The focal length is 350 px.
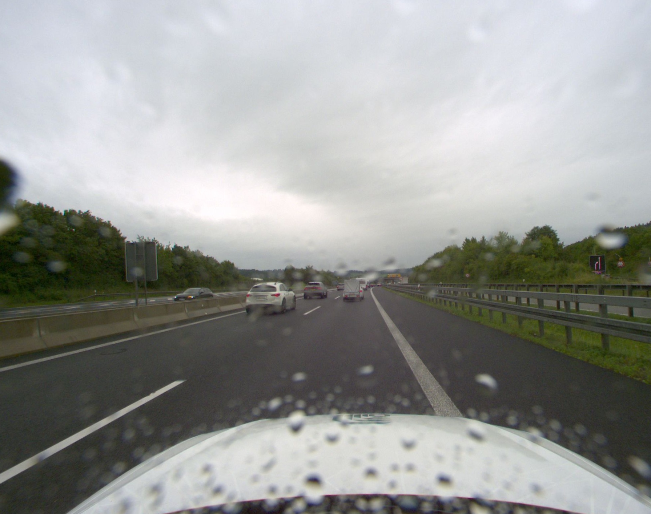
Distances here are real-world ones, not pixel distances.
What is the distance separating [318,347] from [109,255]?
5955 cm

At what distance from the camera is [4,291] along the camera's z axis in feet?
129

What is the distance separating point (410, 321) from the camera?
12962 mm

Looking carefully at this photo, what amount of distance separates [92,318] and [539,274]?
147ft

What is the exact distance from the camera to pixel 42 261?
43.2 meters

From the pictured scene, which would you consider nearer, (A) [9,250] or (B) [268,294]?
(B) [268,294]

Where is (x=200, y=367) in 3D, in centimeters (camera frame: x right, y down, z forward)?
(-228, 204, 668)

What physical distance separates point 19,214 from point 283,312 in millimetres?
44200

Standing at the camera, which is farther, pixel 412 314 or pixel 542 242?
pixel 542 242

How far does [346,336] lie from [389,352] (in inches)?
110

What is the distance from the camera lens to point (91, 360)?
7506mm

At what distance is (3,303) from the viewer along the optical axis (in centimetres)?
3711

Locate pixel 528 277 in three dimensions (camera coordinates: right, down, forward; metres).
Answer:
(26.55, 2.59, 43.51)

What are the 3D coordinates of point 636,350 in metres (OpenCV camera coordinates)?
(7.19, 2.11, 7.36)

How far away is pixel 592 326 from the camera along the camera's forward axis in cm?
656

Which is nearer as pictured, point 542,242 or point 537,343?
point 537,343

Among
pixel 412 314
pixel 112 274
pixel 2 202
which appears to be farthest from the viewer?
pixel 112 274

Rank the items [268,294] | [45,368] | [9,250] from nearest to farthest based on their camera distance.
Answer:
1. [45,368]
2. [268,294]
3. [9,250]

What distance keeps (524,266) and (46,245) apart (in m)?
61.3

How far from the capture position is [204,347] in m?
8.63

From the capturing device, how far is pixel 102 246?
55963 mm

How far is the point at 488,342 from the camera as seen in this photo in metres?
8.24

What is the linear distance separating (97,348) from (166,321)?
551 cm
